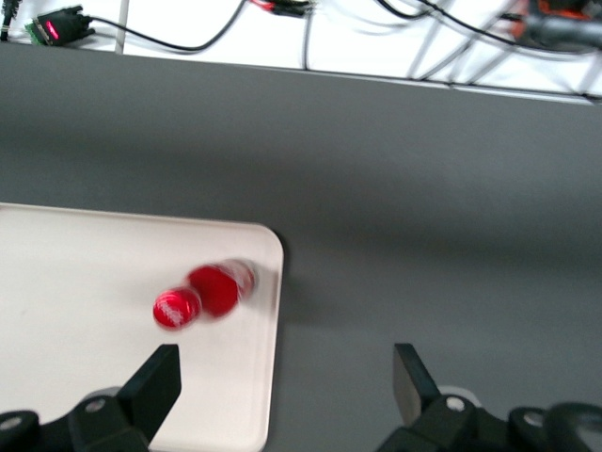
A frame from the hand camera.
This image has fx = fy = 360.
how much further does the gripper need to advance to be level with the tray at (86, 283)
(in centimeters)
about 27.8 centimeters

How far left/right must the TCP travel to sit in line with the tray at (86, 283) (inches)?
left 10.2 inches

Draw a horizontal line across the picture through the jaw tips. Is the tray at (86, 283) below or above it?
above

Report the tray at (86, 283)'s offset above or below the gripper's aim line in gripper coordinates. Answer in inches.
down 2.1 inches

